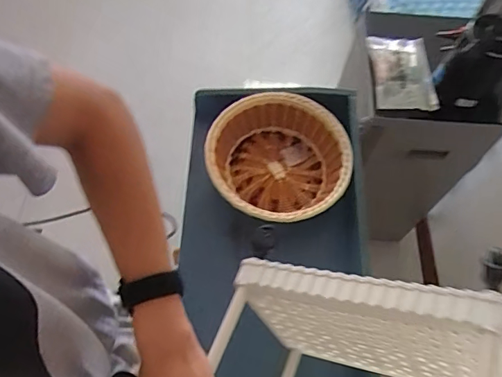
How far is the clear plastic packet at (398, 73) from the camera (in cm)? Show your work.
Edge pixels: (402, 39), (402, 110)
Physical size ~ 16.0 cm
Size in pixels = 110 - 39 = 71 px
Focal length ~ 470 px
Distance from the camera = focal length * physical size / size in pixels = 470 * 16.0 / 71 = 105.9 cm
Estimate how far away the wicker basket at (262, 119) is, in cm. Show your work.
Edge pixels: (204, 157), (353, 157)
Physical size ~ 25.5 cm
Size in pixels = 353 - 204 = 149 px
Distance from the camera = focal length * physical size / size in pixels = 470 * 25.5 / 149 = 80.4 cm
